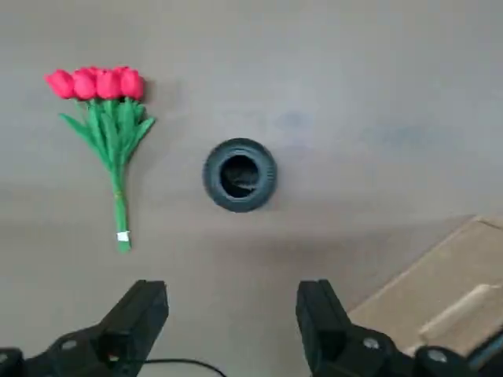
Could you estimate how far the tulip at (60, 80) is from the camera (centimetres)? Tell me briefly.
It's 46.2 centimetres away.
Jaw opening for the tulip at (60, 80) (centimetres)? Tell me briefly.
I'd put it at 3.3 centimetres.
